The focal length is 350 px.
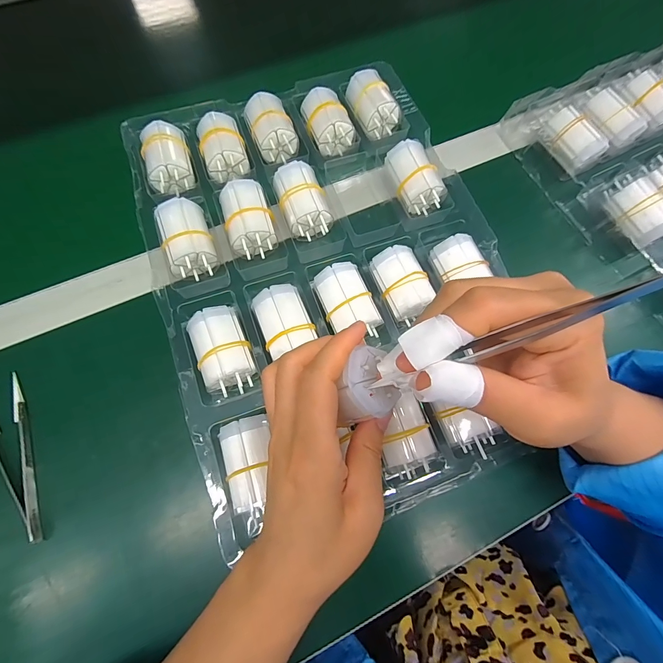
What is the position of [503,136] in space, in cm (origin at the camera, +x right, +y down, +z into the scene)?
(18.6, -21.0, 37.9)

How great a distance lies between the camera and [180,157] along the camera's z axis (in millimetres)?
317

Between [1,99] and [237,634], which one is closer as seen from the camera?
[237,634]

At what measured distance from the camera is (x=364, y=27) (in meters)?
1.550

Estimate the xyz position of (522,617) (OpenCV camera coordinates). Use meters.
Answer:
(0.124, 0.185, 0.221)

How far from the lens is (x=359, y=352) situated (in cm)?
18.3

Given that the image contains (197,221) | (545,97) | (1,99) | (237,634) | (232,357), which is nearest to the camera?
(237,634)

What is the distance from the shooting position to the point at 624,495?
0.198m

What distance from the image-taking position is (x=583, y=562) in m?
0.241

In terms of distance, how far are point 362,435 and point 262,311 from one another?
0.128 m

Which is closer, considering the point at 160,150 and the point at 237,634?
the point at 237,634

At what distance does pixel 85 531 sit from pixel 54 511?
0.041 metres

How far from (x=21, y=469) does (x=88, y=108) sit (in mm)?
1292

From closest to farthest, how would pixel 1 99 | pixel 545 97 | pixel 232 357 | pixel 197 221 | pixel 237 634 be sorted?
1. pixel 237 634
2. pixel 232 357
3. pixel 197 221
4. pixel 545 97
5. pixel 1 99

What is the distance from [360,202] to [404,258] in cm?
9.2

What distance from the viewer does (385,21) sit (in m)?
1.525

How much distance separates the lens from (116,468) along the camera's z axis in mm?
394

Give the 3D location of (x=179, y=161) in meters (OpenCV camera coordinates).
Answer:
(-0.137, -0.152, 0.314)

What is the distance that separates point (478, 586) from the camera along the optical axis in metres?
0.247

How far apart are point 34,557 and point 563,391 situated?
0.427 m

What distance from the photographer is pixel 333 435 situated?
160 millimetres

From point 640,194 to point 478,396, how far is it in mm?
318
